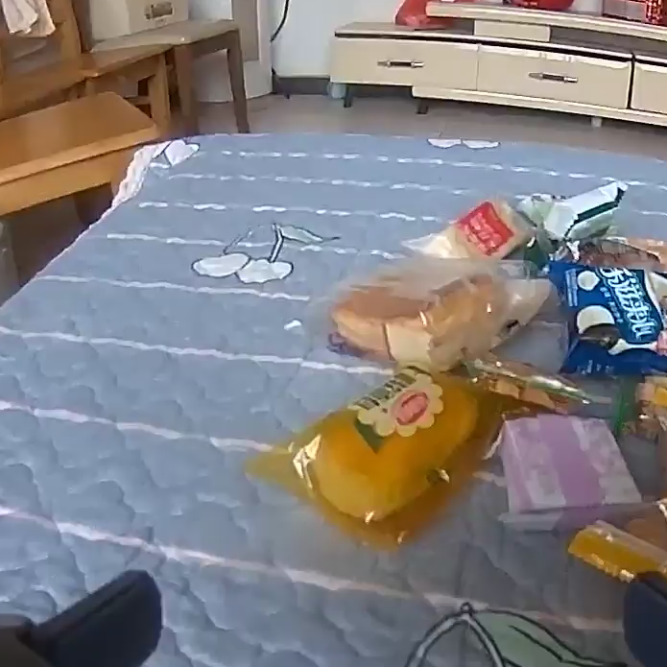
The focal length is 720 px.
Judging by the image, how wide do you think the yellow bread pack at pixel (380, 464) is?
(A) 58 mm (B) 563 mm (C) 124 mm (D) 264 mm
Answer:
(A)
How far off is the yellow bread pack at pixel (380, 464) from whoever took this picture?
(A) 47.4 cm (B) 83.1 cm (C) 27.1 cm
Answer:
(C)
